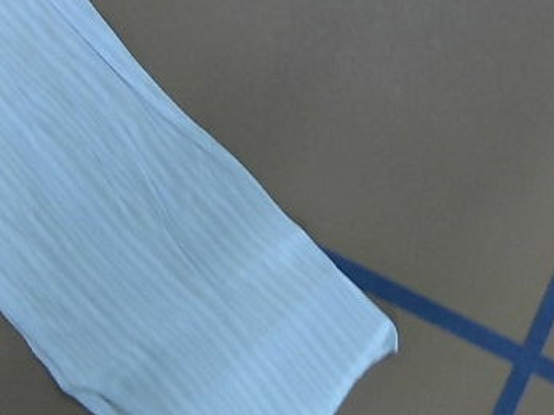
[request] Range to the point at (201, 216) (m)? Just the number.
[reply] 0.335
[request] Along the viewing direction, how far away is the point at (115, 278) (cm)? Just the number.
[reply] 33.1
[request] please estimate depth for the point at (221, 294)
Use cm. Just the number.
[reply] 33.3
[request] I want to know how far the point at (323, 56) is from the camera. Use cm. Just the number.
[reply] 34.6
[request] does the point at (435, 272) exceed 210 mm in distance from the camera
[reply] yep
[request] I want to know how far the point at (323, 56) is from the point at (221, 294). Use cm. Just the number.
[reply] 12.0
